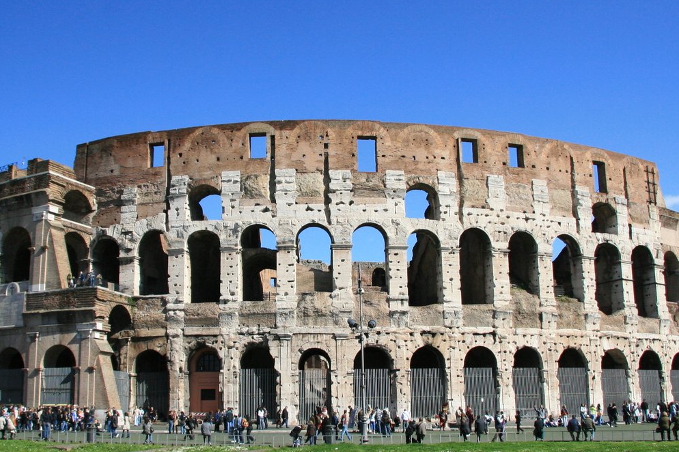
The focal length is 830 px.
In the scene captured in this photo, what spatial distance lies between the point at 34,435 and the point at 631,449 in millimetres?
18633

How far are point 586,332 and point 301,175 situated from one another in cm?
1470

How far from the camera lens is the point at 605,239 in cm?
3979

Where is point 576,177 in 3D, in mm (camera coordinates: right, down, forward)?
(11302, -2323, 39849)

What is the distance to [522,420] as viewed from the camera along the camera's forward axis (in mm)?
35055

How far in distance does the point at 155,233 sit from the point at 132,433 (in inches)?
431

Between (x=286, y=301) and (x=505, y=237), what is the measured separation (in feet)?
33.7

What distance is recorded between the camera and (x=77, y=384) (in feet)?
106

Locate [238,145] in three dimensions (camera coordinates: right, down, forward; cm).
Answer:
(-447, -353, 3637)

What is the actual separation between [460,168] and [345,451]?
1871 cm

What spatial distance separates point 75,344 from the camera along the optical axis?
32.8 meters

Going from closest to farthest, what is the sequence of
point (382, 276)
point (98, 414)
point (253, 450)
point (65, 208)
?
point (253, 450) < point (98, 414) < point (65, 208) < point (382, 276)

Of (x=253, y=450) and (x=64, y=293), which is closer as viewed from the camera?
(x=253, y=450)

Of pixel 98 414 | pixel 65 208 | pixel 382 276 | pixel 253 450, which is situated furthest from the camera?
pixel 382 276

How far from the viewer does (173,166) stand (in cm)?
3658

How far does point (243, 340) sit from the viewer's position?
3441cm

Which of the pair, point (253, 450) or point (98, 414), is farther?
point (98, 414)

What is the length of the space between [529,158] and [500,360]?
966cm

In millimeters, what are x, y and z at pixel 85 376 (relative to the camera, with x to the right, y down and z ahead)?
(-10047, 5947, 32338)

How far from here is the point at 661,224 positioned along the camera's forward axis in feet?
141

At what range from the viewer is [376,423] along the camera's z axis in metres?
31.3

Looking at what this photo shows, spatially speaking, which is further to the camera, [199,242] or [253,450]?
[199,242]

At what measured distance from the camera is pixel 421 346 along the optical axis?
1369 inches
